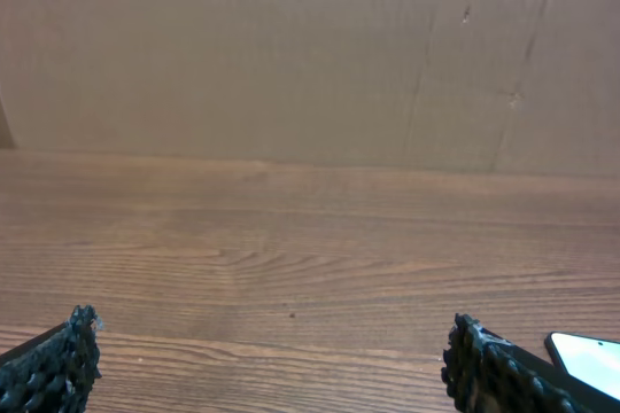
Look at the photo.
**Question:** What's the range from the camera to the phone at (604, 361) in cm?
**Answer:** 28.5

**Question:** need to line the fingers up with the phone at (604, 361), which way, left or right?
**Answer:** right

**Question:** Which vertical way does the arm shift, in its camera's picture, to aim straight at the phone at (604, 361)?
**Answer:** down

